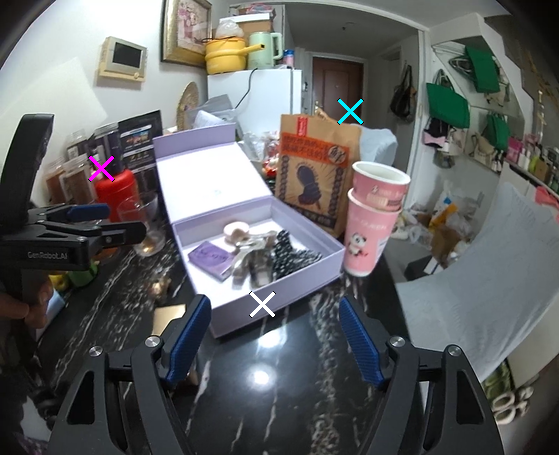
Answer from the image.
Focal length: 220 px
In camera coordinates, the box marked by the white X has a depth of 271 millimetres.
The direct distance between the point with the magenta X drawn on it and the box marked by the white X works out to 439 millimetres.
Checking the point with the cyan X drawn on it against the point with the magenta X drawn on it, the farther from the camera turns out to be the point with the cyan X drawn on it.
